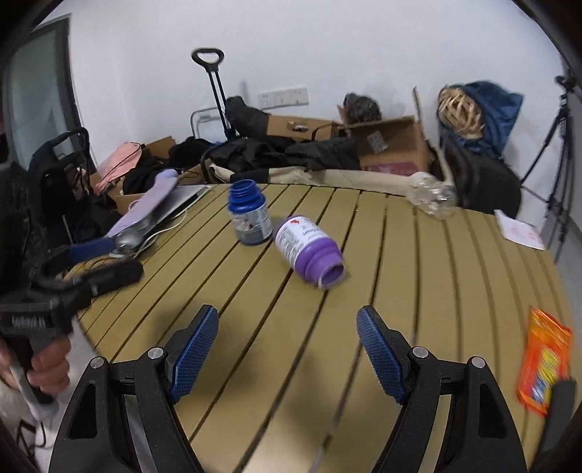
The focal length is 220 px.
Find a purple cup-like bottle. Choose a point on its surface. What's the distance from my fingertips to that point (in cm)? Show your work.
Where the fingertips would meet: at (289, 308), depth ≈ 12.9 cm
Purple cup-like bottle: at (307, 251), depth ≈ 26.2 cm
Forward = object depth − fingertip depth = 26.2 − 12.9 = 13.3 cm
Right of the fingertips ≈ 2.3 cm
Down from the fingertips ≈ -3.1 cm
Total distance = √(forward² + right² + down²) = √(13.3² + 2.3² + (-3.1)²) = 13.8 cm
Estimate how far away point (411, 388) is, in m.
0.060
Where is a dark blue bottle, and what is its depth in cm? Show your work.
Location: (249, 218)
Opposite edges: (240, 180), (256, 244)
Apparent span = √((256 − 240)² + (244 − 180)²) = 66 px
True span ≈ 10.8 cm
Depth = focal length × true span ÷ apparent span = 220 × 10.8 ÷ 66 = 36.0 cm
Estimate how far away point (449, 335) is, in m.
0.191
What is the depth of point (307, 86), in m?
0.804
